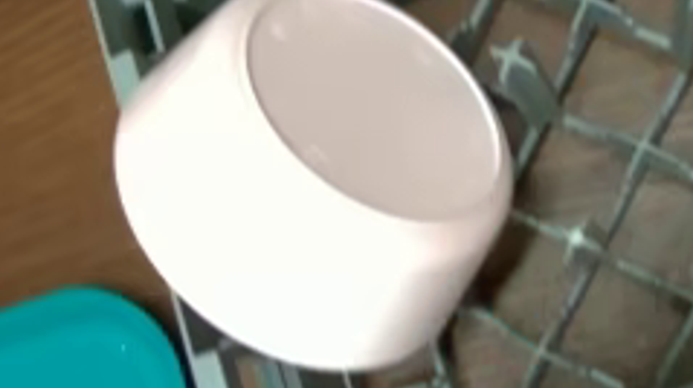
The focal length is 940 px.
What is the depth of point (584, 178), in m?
0.33
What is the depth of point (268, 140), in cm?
23.0
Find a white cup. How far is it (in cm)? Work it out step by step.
Pixel: (311, 149)
Edge pixels: (176, 46), (457, 301)
Span in the image = √((457 − 176)² + (301 − 46)²) = 379 px
Actual span ≈ 10.3 cm
Distance from the camera = focal length × actual span / span in the image = 940 × 10.3 / 379 = 25.5 cm
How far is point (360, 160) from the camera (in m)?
0.24
